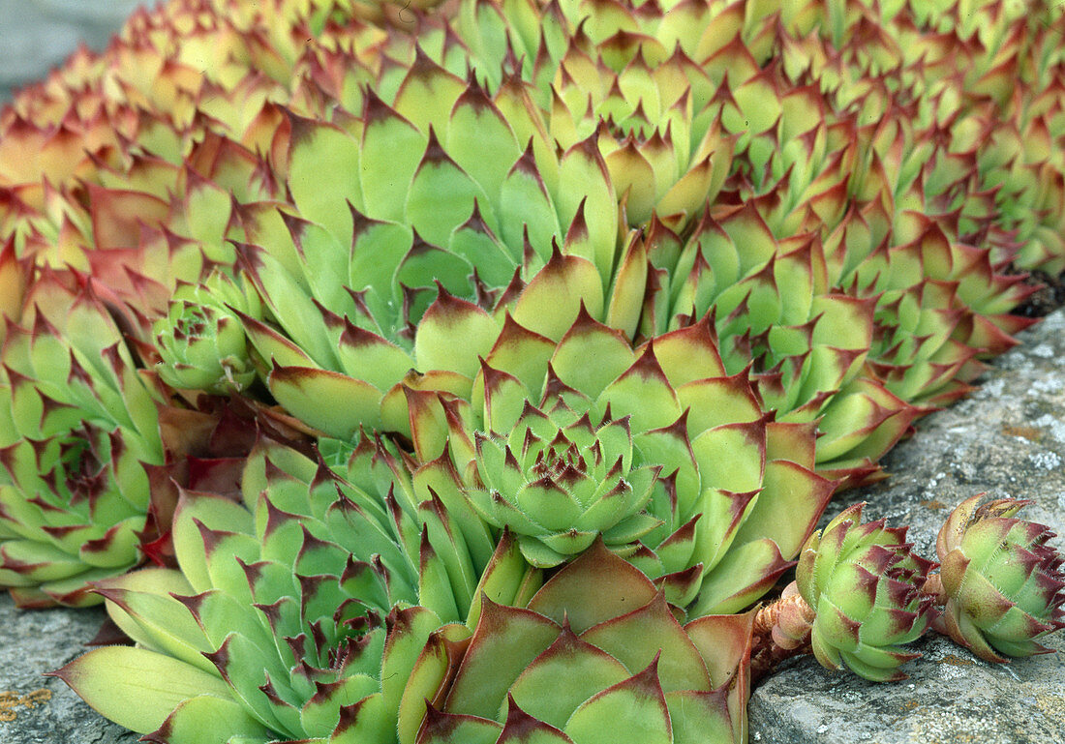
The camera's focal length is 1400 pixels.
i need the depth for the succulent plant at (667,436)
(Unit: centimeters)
I'd say 24.9 cm.

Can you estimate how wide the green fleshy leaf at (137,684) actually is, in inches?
Best guess: 0.6 in.

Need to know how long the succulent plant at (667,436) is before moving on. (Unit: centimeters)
It's about 7.7 cm long.

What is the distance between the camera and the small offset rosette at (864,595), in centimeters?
Approximately 22.5 cm.

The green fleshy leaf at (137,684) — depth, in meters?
About 0.249 m.

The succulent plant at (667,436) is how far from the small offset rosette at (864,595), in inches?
Somewhere around 1.8 in.

